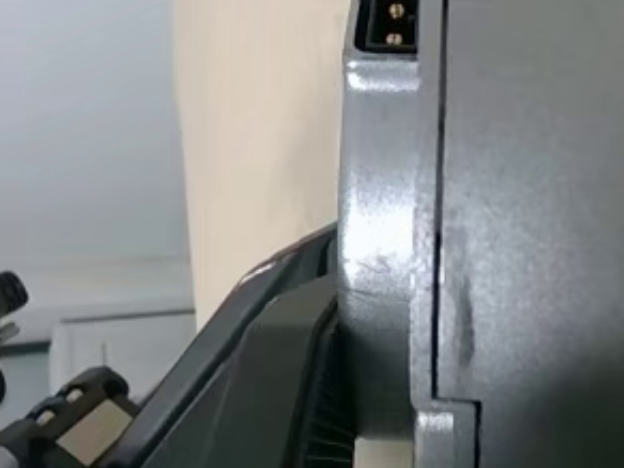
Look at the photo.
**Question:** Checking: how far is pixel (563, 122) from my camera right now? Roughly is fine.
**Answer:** 0.07 m

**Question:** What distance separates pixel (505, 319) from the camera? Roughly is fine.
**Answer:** 0.07 m

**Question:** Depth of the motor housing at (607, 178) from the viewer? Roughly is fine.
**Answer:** 0.06 m

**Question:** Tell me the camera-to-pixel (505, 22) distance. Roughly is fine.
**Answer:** 0.07 m

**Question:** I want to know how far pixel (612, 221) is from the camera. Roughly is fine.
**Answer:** 0.06 m

